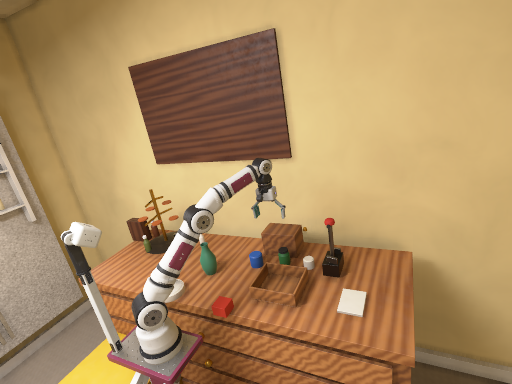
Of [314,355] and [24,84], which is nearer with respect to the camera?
[314,355]

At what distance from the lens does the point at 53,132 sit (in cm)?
261.1

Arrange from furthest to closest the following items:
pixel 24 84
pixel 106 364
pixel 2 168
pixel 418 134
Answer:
1. pixel 24 84
2. pixel 2 168
3. pixel 106 364
4. pixel 418 134

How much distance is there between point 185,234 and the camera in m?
1.11

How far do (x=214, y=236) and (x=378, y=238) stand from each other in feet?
3.43

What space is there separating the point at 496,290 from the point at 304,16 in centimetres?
169.7

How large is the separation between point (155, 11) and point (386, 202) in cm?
172.8

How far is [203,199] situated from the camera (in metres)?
1.15

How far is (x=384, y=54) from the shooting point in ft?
4.39

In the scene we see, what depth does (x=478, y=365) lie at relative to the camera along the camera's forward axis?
1.69m

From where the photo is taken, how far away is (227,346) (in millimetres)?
1409

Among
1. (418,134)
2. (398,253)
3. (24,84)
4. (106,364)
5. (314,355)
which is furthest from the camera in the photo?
(24,84)

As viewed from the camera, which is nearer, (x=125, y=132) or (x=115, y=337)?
(x=115, y=337)

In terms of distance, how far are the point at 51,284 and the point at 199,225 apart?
2.17m

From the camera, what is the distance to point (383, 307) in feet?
3.92

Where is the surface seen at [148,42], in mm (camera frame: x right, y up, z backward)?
(-674, 937, -1842)

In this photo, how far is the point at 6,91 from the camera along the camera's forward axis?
2.33m

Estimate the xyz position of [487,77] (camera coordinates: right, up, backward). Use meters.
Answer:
(0.958, 0.474, -1.217)

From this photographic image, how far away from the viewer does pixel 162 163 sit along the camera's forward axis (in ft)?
7.09

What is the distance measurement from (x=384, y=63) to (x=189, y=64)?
42.59 inches

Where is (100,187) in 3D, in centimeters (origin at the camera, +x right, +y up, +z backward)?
(-138.9, 4.0, -262.6)

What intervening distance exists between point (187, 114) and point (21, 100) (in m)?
1.60
